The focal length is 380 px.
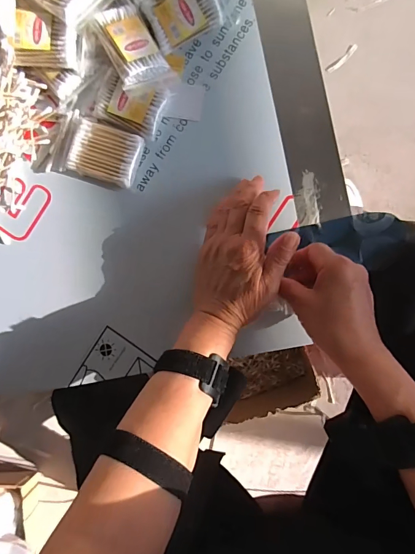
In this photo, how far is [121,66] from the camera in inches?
15.28

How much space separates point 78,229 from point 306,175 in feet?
0.85

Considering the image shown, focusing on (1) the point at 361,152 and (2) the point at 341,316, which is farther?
(1) the point at 361,152

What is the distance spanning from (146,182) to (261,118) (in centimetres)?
14.5

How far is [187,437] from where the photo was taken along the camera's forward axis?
299 mm

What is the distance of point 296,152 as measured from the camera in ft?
1.35

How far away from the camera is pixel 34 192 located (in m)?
0.43

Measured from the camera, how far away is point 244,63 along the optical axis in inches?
16.40

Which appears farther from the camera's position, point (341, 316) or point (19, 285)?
point (19, 285)

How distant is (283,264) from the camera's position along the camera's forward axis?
0.34 metres

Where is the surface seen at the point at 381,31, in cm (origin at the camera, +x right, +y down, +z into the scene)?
(38.6, -54.4, 84.2)

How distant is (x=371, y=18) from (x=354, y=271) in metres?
0.80

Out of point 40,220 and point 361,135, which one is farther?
point 361,135

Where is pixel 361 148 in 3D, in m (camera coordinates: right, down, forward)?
(0.345, -0.288, 0.850)

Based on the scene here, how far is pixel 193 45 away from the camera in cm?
42.1

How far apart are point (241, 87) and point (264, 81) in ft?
0.08

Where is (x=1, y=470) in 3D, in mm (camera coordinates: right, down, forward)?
(-490, 460, 885)

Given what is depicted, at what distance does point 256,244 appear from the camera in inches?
13.55

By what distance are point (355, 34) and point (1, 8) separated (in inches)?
30.45

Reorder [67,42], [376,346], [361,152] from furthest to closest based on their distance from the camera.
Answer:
1. [361,152]
2. [67,42]
3. [376,346]

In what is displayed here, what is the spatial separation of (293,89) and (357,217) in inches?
6.12

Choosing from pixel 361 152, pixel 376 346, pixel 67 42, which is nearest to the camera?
pixel 376 346

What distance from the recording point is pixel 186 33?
0.41m
